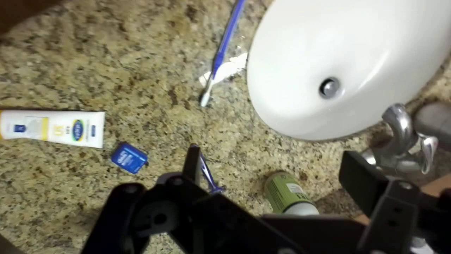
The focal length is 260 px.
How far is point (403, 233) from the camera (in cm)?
8.1
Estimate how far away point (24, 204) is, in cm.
47.1
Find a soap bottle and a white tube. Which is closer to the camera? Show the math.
Soap bottle: pixel (285, 192), depth ≈ 47.5 cm
White tube: pixel (53, 127), depth ≈ 40.5 cm
Compare the depths: 40.5 < 47.5
Closer: white tube
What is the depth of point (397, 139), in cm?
46.8
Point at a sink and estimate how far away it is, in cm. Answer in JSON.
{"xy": [299, 70], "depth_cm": 46.8}
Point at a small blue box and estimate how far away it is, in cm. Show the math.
Pixel: (129, 158)
Edges: (115, 149), (142, 166)
Size in the image = √((142 − 115)² + (166 − 149)²) = 32 px
True size ≈ 5.4 cm
Depth = focal length × true size / size in the image = 260 × 5.4 / 32 = 43.9 cm
